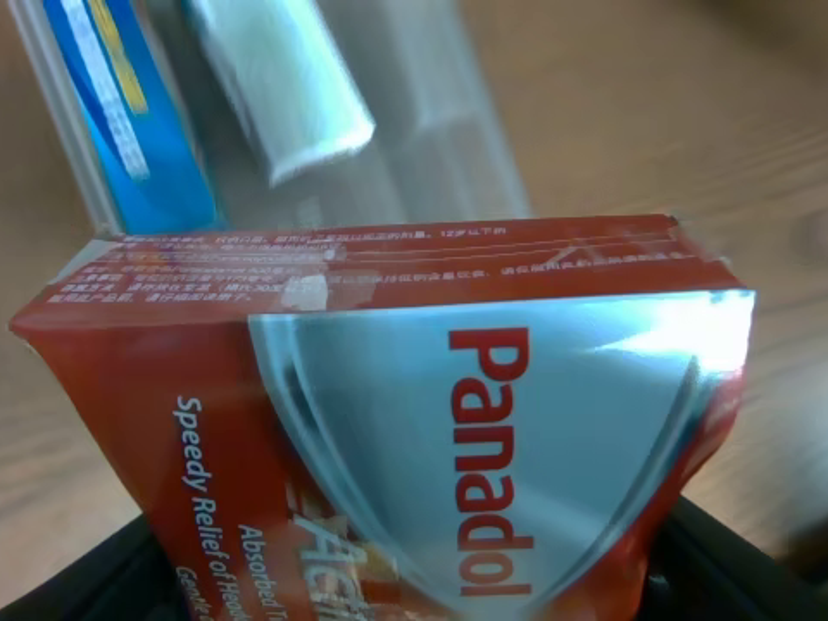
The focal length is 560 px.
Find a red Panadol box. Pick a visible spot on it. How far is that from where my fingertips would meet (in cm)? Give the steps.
Where the fingertips would meet: pixel (399, 509), depth ≈ 9.5 cm
Red Panadol box: pixel (407, 411), depth ≈ 5.9 cm
Forward = object depth − fingertip depth = 5.9 − 9.5 = -3.6 cm
Right of the fingertips ≈ 0.1 cm
Down from the fingertips ≈ -2.3 cm
Straight-line distance = √(forward² + right² + down²) = √((-3.6)² + 0.1² + (-2.3)²) = 4.3 cm
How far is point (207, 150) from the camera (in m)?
0.265
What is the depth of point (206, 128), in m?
0.265
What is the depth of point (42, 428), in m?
0.241
